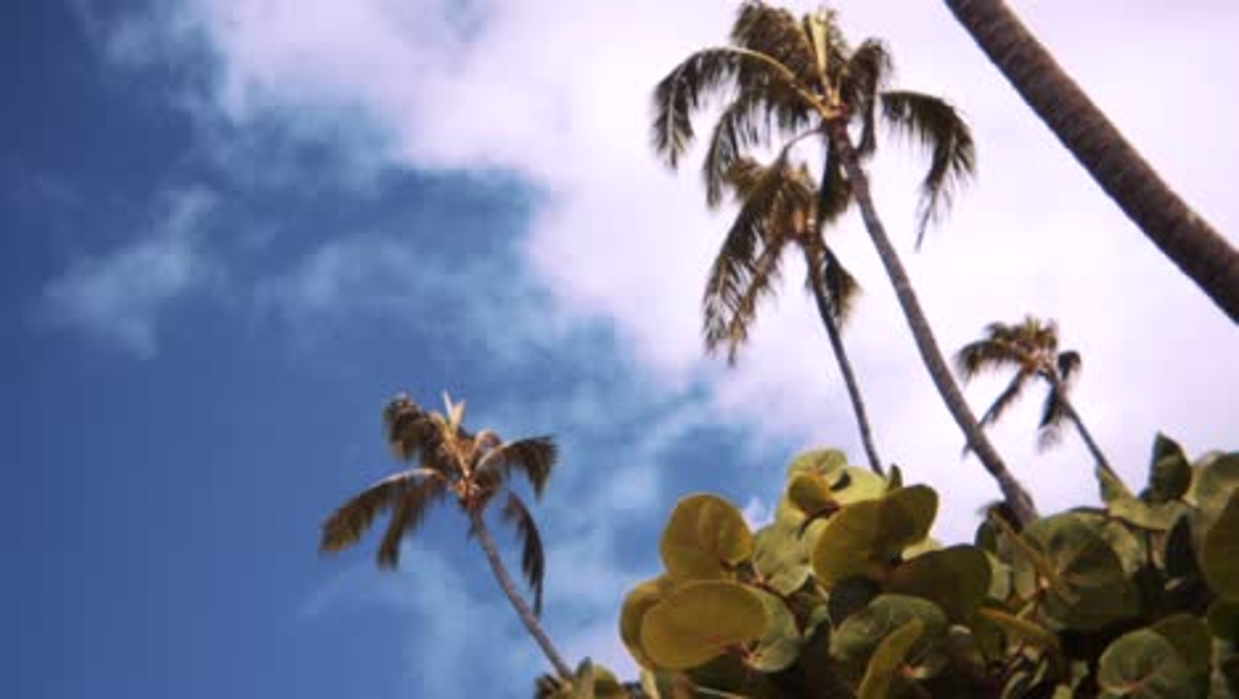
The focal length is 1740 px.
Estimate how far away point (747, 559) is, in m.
2.535
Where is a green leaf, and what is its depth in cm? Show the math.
Position in the image: (700, 623)
Edges: (642, 642), (761, 602)
Apparent span = √((761 - 642)² + (642 - 602)²) = 126 px
Physical span ≈ 18.0 cm
Depth = focal length × physical span / apparent span = 1740 × 18.0 / 126 = 248.6 cm
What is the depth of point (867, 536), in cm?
249.3
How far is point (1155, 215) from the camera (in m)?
3.384
